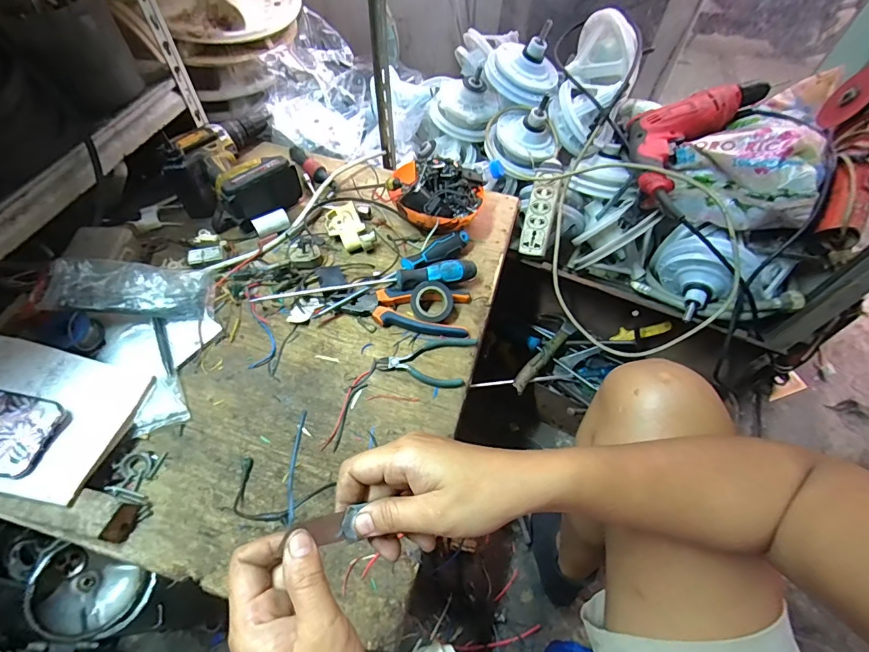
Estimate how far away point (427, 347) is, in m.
0.558
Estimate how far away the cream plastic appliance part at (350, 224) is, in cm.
66.3
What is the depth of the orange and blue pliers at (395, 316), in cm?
59.8
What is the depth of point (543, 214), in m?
0.737
